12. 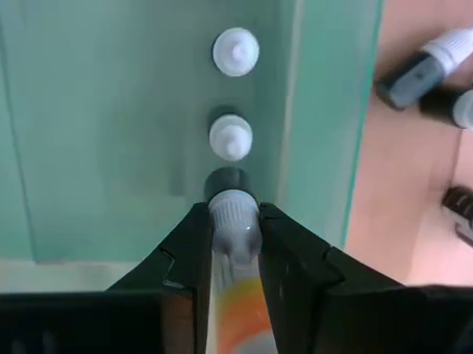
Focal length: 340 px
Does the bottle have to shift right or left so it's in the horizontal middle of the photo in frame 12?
left
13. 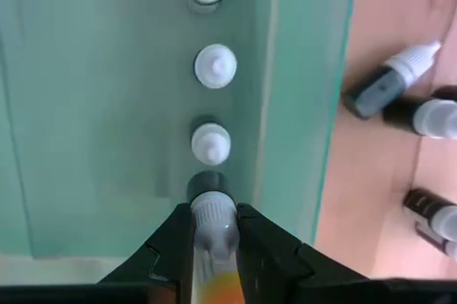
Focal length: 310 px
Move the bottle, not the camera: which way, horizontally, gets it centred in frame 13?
left
